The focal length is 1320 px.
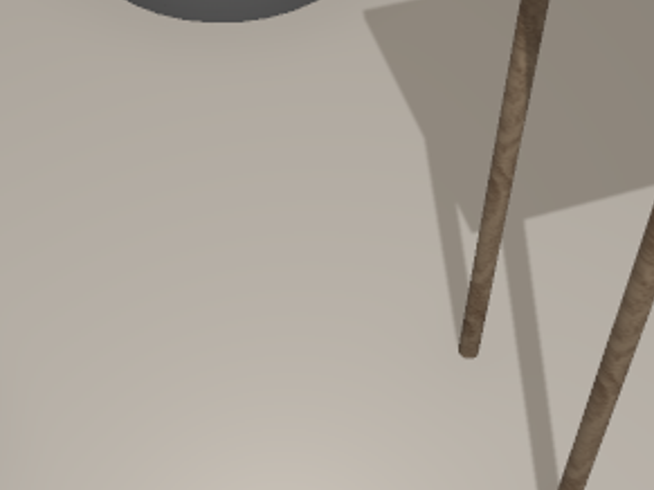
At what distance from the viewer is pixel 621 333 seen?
391 mm

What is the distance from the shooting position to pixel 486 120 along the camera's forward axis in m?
0.636

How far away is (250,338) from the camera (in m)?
0.561

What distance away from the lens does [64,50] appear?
658mm
